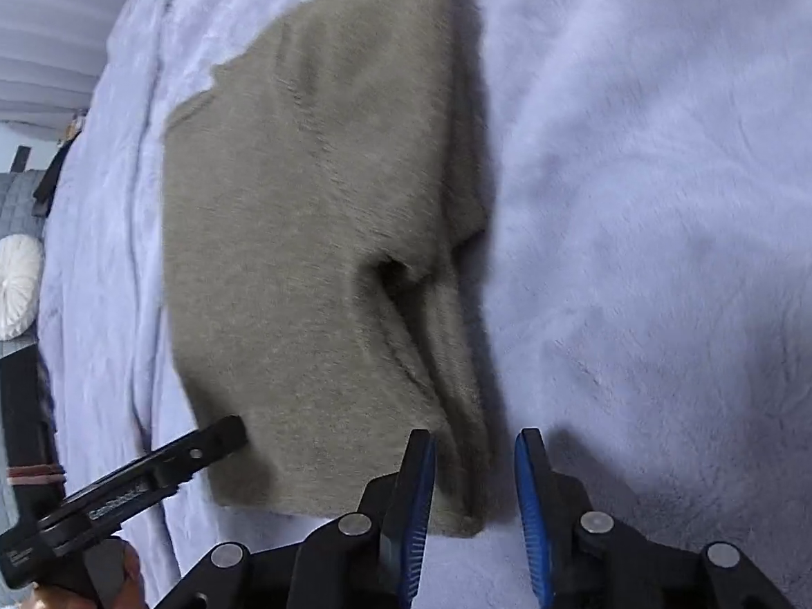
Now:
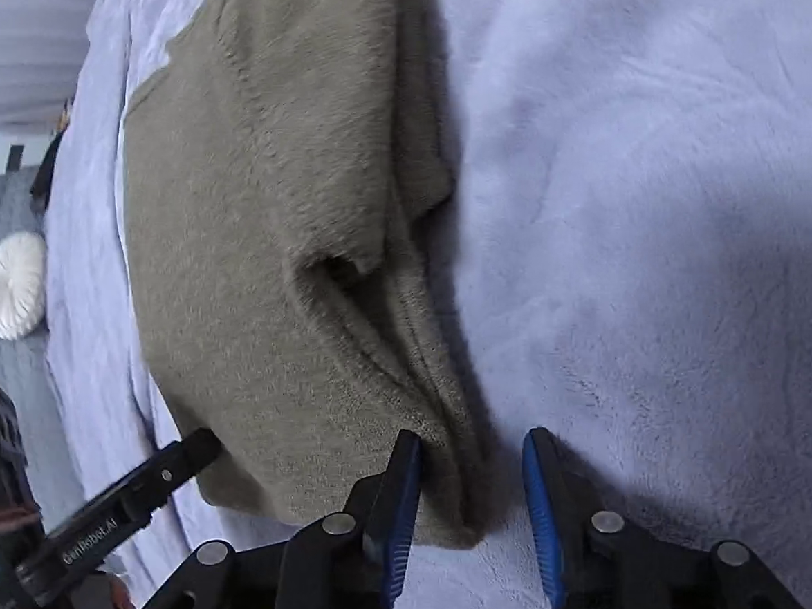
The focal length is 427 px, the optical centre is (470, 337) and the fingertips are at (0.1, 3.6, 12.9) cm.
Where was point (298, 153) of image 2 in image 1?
[363, 180]
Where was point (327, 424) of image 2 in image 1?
[356, 418]
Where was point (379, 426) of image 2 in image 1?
[398, 423]
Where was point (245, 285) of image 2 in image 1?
[298, 290]
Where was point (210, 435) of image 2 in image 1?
[240, 425]
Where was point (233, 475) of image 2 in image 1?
[253, 468]
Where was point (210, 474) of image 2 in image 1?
[228, 469]
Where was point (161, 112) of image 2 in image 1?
[208, 133]
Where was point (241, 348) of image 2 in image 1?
[287, 346]
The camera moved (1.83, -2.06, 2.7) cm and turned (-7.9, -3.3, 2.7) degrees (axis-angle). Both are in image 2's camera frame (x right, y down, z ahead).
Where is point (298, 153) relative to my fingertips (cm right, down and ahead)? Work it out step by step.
Same point in image 1: (363, 180)
Lens distortion: too large to triangulate
Depth by eye ≈ 11.1 cm
Right of the camera ≈ -5.1 cm
Down from the camera ≈ -5.5 cm
From the fingertips = (right, down, depth) − fingertips = (-5.1, -5.5, 11.1) − (0.1, 3.6, 12.9) = (-5.2, -9.1, -1.8) cm
Would the fingertips close on that exact spot? no
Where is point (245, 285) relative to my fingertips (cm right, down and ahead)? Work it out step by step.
Same point in image 1: (298, 290)
Lens distortion: too large to triangulate
Depth by eye ≈ 14.6 cm
Right of the camera ≈ -8.6 cm
Down from the camera ≈ -2.0 cm
From the fingertips = (right, down, depth) − fingertips = (-8.6, -2.0, 14.6) − (0.1, 3.6, 12.9) = (-8.7, -5.6, 1.7) cm
Would the fingertips close on that exact spot? no
